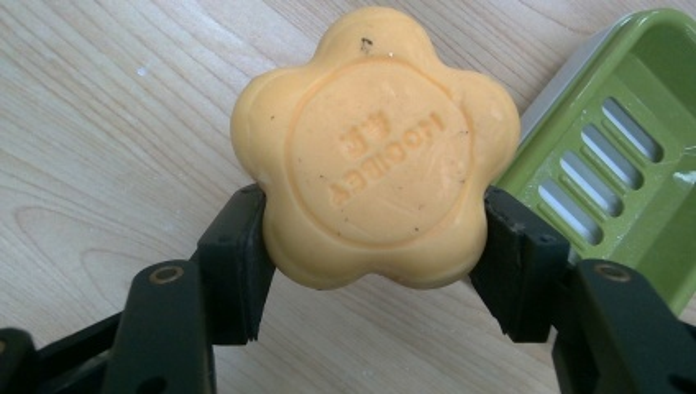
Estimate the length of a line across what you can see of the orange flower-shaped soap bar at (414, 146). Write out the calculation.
Real size ≈ 6.2 cm
Opposite edges: (235, 150), (516, 145)
Apparent size = √((516 − 235)² + (150 − 145)²) = 281 px
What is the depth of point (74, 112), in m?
0.14
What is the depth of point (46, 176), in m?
0.14
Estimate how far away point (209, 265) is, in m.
0.07
